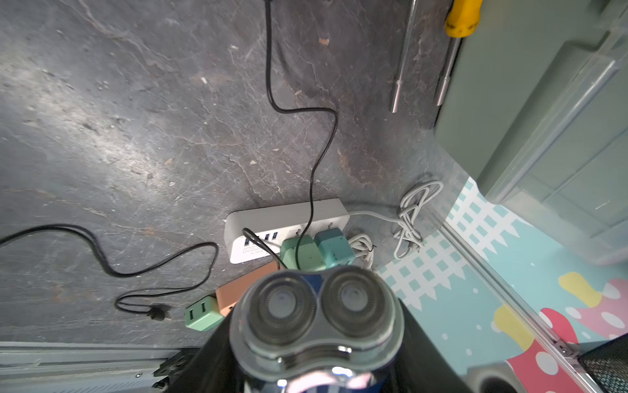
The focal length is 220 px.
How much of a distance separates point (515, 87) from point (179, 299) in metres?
0.430

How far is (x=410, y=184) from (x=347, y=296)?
0.381 m

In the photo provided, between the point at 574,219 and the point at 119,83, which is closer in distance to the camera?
the point at 119,83

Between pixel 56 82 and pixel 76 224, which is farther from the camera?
pixel 76 224

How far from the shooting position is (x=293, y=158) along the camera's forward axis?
8.88 inches

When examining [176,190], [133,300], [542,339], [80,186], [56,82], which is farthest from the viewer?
[542,339]

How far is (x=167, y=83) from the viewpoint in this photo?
0.135 meters

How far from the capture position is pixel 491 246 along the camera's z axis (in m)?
0.674

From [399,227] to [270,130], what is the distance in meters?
0.458

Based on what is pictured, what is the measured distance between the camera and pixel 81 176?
0.146 m

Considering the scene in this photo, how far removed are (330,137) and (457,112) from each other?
0.158m

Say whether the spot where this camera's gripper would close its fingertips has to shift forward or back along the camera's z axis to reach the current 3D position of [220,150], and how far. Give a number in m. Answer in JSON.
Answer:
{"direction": "forward", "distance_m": 0.086}

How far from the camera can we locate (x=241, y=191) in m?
0.221

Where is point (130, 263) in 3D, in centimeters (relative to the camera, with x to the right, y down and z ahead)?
(-18.2, 6.6, 21.4)

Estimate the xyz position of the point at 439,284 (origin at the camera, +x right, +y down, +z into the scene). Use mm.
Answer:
(417, 300, 748)

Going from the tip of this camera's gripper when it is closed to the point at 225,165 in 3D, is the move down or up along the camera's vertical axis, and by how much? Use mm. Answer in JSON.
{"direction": "up", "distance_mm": 71}

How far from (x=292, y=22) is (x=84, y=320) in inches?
13.51

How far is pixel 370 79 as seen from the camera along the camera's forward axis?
20.7 centimetres

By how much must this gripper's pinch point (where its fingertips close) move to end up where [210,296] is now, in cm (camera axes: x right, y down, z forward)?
(-15.6, 9.5, 22.7)

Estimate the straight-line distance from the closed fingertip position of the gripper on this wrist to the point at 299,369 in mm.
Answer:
36

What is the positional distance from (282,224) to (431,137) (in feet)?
0.832

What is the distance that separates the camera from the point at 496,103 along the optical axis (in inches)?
8.28

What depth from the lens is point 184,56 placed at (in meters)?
0.131

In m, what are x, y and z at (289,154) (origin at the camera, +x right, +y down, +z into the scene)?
(-0.027, -0.035, 0.220)

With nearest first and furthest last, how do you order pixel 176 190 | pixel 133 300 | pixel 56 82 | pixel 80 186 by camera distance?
pixel 56 82, pixel 80 186, pixel 176 190, pixel 133 300

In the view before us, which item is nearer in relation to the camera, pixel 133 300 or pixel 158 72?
pixel 158 72

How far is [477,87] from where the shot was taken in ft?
0.727
